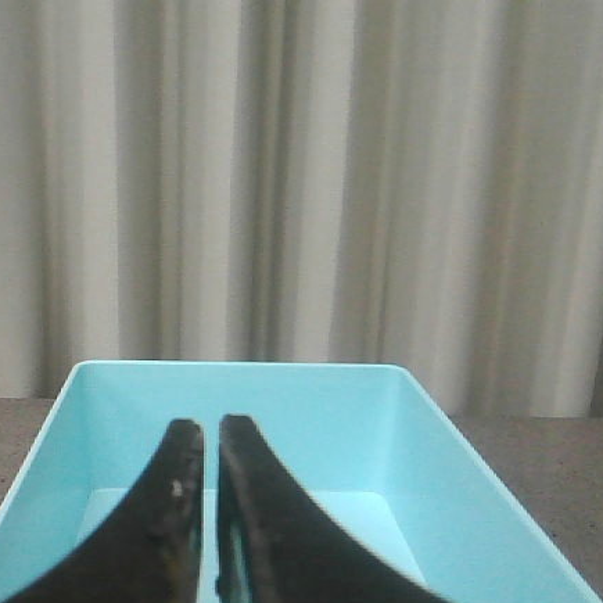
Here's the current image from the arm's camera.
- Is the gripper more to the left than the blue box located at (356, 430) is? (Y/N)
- Y
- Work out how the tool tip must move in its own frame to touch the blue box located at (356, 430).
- 114 mm to the right, 190 mm down, 340 mm forward
